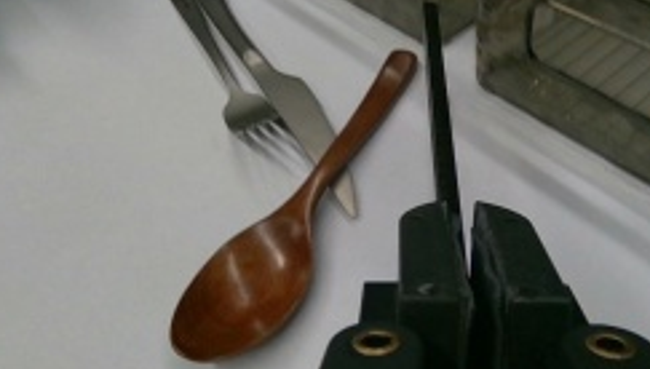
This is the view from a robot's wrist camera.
Is the brown wooden spoon at pixel x=290, y=239 less than 50 centimeters from the camera? True or false?
=> true
In three-dimensional space, how far apart are the brown wooden spoon at pixel x=290, y=239 and the spot at x=493, y=9 in centimeters? Just the number.
=> 12.7
Check which of the spot at x=100, y=4 and the spot at x=560, y=298 is farther from the camera.
=> spot at x=100, y=4
Work out how far the spot at x=164, y=97 is from the spot at x=159, y=215. Answer in centimeters. Just the number.
=> 8.3
what is distance between the spot at x=284, y=338 and the spot at x=9, y=332
Answer in centimeters. Just the number.
=> 11.2
